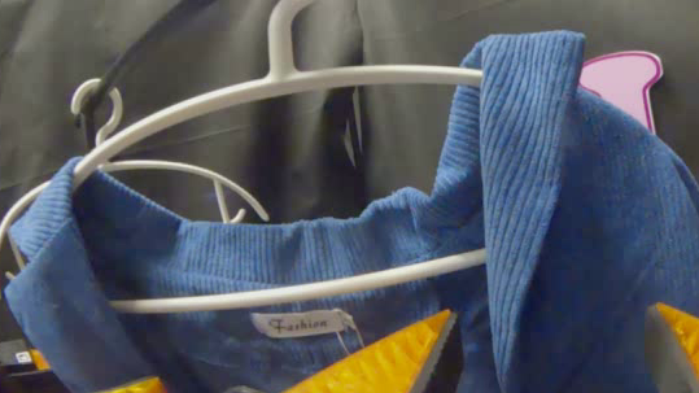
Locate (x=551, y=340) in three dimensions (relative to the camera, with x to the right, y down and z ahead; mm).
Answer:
(80, 74, 155)

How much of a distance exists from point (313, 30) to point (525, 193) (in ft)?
2.703

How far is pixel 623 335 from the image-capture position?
15.4 cm

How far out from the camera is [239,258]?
20.9cm

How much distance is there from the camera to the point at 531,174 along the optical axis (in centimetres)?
13.4

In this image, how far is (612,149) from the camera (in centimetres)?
15.5

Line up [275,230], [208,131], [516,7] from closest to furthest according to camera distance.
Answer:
[275,230]
[516,7]
[208,131]

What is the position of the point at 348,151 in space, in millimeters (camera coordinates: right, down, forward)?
(-4, -111, 922)

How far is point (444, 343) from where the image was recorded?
128 mm

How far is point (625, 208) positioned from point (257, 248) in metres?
0.180

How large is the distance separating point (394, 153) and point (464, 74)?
70.3 cm

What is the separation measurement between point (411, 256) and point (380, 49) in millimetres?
747

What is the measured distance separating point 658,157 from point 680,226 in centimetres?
4.1

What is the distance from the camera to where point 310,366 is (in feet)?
0.674

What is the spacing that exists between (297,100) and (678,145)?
0.694 m

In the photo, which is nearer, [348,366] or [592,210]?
[348,366]

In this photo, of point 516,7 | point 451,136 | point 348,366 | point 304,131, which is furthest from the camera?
point 304,131

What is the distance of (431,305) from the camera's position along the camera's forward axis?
192mm

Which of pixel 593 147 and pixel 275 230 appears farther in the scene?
pixel 275 230

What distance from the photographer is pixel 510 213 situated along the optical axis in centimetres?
13.9

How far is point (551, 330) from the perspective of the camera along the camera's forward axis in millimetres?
154

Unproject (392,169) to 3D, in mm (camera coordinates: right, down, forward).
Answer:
(91, -65, 876)
